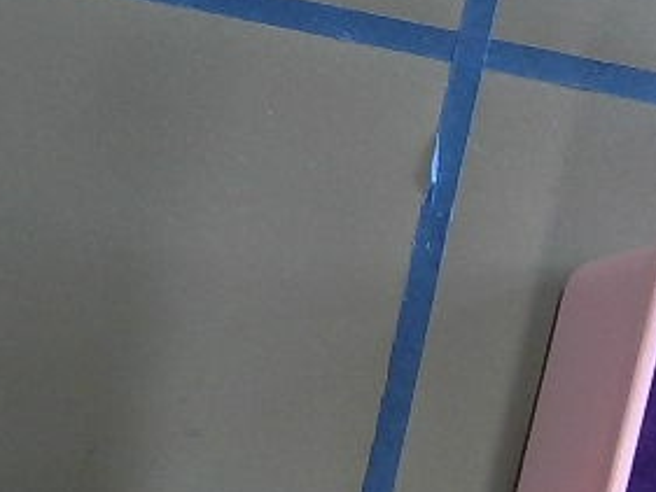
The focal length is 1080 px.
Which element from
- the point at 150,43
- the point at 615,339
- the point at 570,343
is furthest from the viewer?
the point at 150,43

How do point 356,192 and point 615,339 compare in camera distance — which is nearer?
point 615,339

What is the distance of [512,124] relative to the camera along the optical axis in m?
0.354

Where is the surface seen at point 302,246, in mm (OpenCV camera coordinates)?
(-8, 0, 349)

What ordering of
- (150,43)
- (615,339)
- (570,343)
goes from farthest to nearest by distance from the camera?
(150,43)
(570,343)
(615,339)

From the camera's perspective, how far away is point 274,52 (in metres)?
0.349

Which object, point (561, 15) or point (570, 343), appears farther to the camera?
point (561, 15)

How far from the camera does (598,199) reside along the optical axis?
356mm

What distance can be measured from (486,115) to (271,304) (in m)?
0.092

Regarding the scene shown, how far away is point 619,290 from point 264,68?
13.3cm

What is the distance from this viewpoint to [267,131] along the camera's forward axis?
13.72 inches

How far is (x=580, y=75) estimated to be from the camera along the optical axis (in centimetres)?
35.5

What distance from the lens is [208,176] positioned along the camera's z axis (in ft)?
1.139

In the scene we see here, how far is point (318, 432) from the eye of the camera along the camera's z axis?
13.77 inches

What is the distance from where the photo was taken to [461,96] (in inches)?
13.89

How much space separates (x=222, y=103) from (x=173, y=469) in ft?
0.393

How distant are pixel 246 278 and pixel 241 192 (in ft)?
0.092

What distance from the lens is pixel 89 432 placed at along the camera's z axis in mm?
345

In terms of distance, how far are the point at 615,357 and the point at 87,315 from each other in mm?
165

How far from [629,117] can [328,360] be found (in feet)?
0.410

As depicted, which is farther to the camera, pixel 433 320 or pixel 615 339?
pixel 433 320

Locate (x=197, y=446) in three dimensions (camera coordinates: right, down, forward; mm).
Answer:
(-42, 65, 347)

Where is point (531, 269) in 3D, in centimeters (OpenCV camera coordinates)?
(6.6, 0.8, 35.4)
